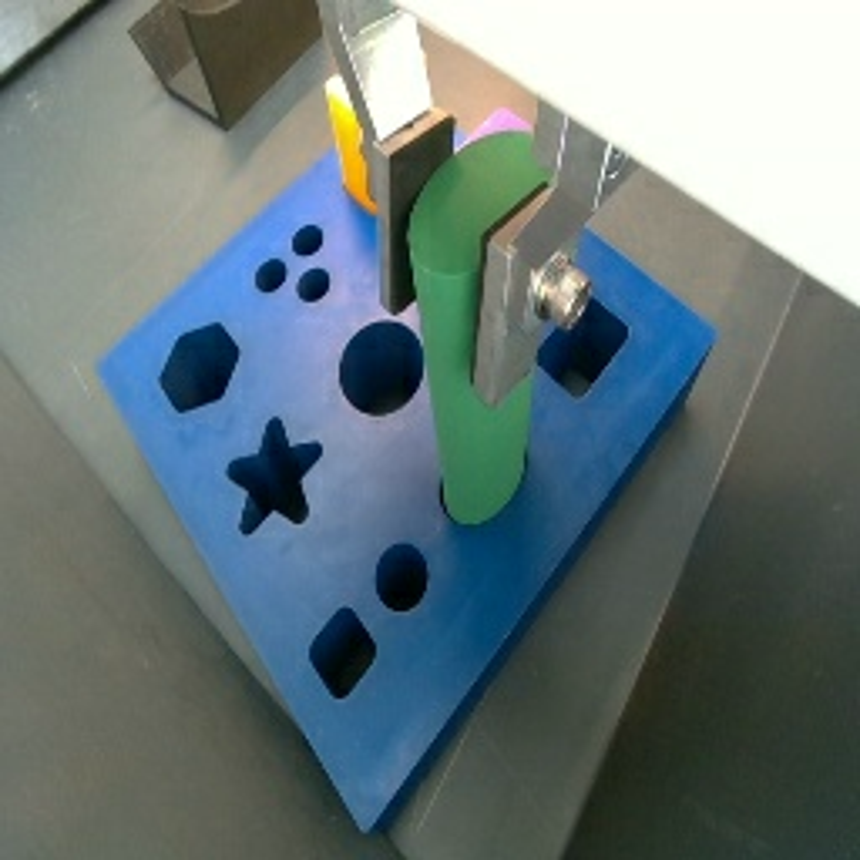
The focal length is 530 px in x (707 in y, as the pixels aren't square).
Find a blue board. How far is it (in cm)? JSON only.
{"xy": [377, 616], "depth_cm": 21.9}
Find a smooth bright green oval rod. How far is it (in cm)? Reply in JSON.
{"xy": [482, 448], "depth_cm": 18.2}
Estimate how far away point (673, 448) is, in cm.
28.6
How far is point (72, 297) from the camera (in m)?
0.375
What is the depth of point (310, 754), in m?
0.240
